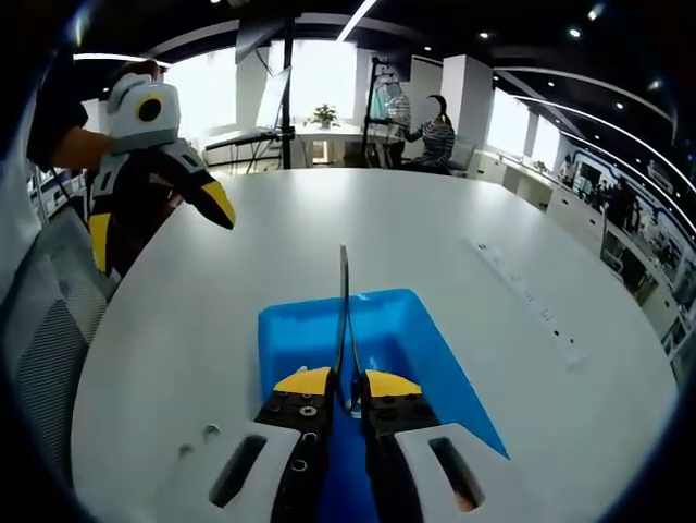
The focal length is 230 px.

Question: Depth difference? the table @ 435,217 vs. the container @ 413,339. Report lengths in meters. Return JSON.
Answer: {"answer_m": 0.259}

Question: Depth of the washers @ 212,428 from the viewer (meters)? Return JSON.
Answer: {"answer_m": 0.117}

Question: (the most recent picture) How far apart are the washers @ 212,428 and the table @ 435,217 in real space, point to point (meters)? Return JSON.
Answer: {"answer_m": 0.472}

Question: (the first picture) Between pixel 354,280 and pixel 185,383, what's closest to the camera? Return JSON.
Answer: {"answer": "pixel 185,383"}

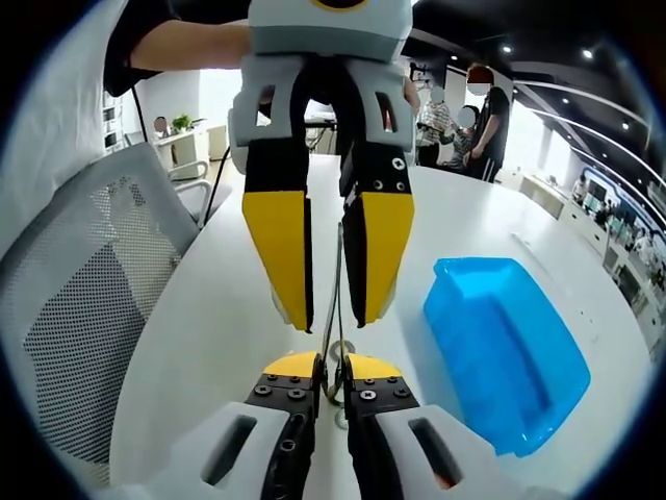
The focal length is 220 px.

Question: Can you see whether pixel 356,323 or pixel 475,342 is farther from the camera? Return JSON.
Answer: {"answer": "pixel 356,323"}

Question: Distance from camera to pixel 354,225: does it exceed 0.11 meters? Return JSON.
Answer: {"answer": false}

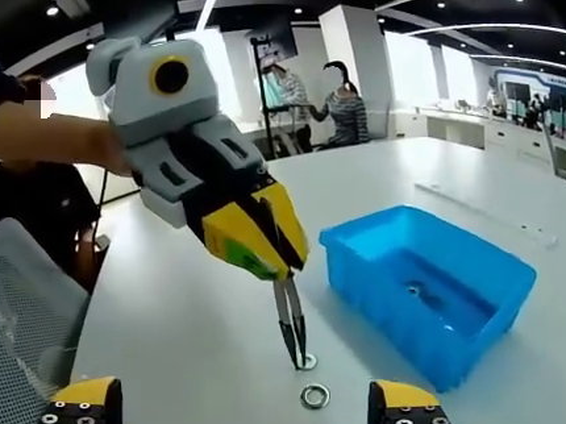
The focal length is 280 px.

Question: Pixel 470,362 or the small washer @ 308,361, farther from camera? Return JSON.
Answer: {"answer": "small washer @ 308,361"}

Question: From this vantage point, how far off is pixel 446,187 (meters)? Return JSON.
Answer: {"answer_m": 0.480}

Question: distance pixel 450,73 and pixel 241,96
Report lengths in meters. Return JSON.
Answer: {"answer_m": 4.246}

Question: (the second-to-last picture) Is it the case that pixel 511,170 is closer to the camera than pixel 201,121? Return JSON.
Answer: {"answer": true}

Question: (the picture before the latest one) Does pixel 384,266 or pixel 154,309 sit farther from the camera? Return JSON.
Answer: {"answer": "pixel 154,309"}

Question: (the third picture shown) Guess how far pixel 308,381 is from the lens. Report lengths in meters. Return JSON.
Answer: {"answer_m": 0.160}

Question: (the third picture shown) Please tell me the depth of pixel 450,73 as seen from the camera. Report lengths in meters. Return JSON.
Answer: {"answer_m": 4.432}

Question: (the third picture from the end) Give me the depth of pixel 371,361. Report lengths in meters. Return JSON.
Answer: {"answer_m": 0.182}

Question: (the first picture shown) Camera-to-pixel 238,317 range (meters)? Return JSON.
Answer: {"answer_m": 0.208}

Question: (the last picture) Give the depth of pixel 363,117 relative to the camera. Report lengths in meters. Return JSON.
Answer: {"answer_m": 2.090}

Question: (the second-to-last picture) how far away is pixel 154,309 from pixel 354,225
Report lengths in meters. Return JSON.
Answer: {"answer_m": 0.206}

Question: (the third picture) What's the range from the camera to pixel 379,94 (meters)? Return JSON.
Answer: {"answer_m": 3.975}

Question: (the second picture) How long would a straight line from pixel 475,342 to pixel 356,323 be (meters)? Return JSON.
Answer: {"answer_m": 0.097}

